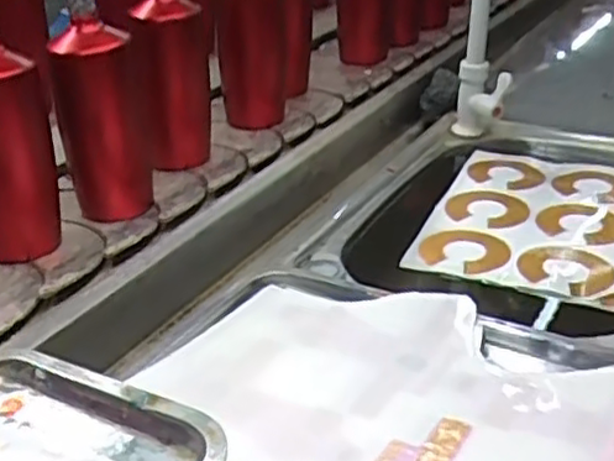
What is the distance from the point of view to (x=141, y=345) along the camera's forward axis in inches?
27.09

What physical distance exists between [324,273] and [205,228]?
0.119 m

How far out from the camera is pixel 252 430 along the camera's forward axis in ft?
1.726

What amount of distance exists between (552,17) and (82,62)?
1.159 m

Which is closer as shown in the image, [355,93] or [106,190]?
[106,190]

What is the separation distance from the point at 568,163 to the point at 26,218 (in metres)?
0.606

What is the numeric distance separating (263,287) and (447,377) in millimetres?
183

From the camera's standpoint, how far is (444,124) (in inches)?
41.36

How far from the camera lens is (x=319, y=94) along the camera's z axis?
112.9 centimetres

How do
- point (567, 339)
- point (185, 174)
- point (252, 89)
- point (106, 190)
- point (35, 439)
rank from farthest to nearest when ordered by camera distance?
point (252, 89) > point (185, 174) > point (106, 190) > point (567, 339) > point (35, 439)

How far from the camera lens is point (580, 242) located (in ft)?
2.602

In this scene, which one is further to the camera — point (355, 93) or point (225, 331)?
point (355, 93)

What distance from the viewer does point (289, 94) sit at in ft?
3.612

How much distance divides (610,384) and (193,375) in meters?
0.286

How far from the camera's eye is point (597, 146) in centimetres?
96.1

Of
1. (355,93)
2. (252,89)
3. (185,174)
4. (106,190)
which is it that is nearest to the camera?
(106,190)

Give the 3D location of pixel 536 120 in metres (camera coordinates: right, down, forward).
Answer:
(0.299, -0.143, 1.059)

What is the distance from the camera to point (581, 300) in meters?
0.704

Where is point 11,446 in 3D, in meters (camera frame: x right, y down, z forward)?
(-0.174, 0.127, 0.464)

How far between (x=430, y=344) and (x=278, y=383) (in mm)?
119

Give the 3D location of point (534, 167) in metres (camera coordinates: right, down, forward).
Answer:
(0.270, -0.075, 0.965)

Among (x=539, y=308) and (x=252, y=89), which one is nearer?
(x=539, y=308)

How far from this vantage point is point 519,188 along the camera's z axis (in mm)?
913
